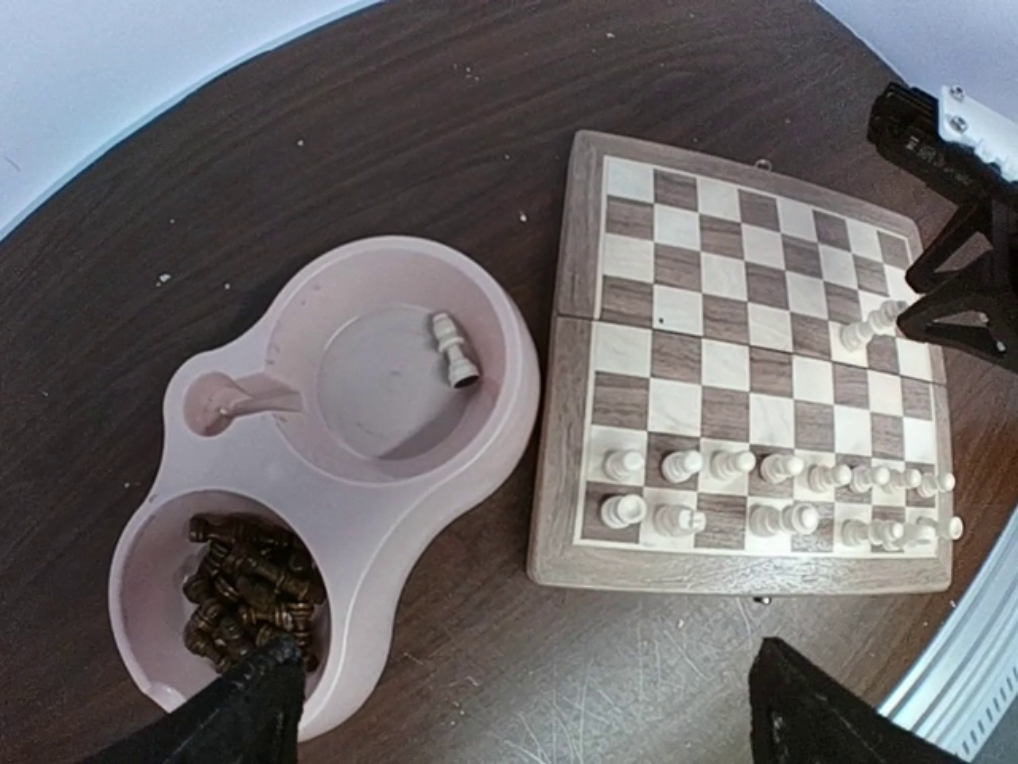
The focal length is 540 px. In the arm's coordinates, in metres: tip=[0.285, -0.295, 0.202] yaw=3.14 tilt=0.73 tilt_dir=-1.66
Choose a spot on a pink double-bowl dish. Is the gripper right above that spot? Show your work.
Pink double-bowl dish: at (326, 425)
Where the gripper would land: (501, 602)
Offset right in the picture ≈ -0.098 m
Offset up in the picture ≈ 0.092 m
Picture right, in the arm's axes = (cos(yaw), sin(yaw)) = (cos(3.14), sin(3.14)) = (-1.000, 0.002)
Picture up, in the arm's axes = (-sin(yaw), cos(yaw)) = (-0.002, -1.000)
Move = offset right × picture right + offset up × picture up = -0.098 × (-1.000, 0.002) + 0.092 × (-0.002, -1.000) = (0.098, -0.092) m
New position = tip + move = (0.285, -0.295) + (0.098, -0.092) = (0.383, -0.387) m
Distance to move = √(0.098² + (-0.092)²) = 0.134 m
Lined up (within 0.02 m)? 0.134 ≥ 0.02, so no
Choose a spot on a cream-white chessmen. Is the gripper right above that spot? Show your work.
Cream-white chessmen: at (465, 373)
Where the gripper would land: (501, 602)
Offset right in the picture ≈ -0.021 m
Offset up in the picture ≈ 0.120 m
Picture right, in the arm's axes = (cos(yaw), sin(yaw)) = (cos(3.14), sin(3.14)) = (-1.000, 0.002)
Picture up, in the arm's axes = (-sin(yaw), cos(yaw)) = (-0.002, -1.000)
Move = offset right × picture right + offset up × picture up = -0.021 × (-1.000, 0.002) + 0.120 × (-0.002, -1.000) = (0.021, -0.120) m
New position = tip + move = (0.285, -0.295) + (0.021, -0.120) = (0.306, -0.415) m
Distance to move = √(0.021² + (-0.120)²) = 0.122 m
Lined up (within 0.02 m)? 0.122 ≥ 0.02, so no
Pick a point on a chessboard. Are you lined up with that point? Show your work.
Chessboard: at (716, 274)
Where the gripper would land: (501, 602)
Offset right in the picture ≈ 0.127 m
Offset up in the picture ≈ 0.187 m
Picture right, in the arm's axes = (cos(yaw), sin(yaw)) = (cos(3.14), sin(3.14)) = (-1.000, 0.002)
Picture up, in the arm's axes = (-sin(yaw), cos(yaw)) = (-0.002, -1.000)
Move = offset right × picture right + offset up × picture up = 0.127 × (-1.000, 0.002) + 0.187 × (-0.002, -1.000) = (-0.127, -0.187) m
New position = tip + move = (0.285, -0.295) + (-0.127, -0.187) = (0.158, -0.482) m
Distance to move = √((-0.127)² + (-0.187)²) = 0.226 m
Lined up (within 0.02 m)? 0.226 ≥ 0.02, so no
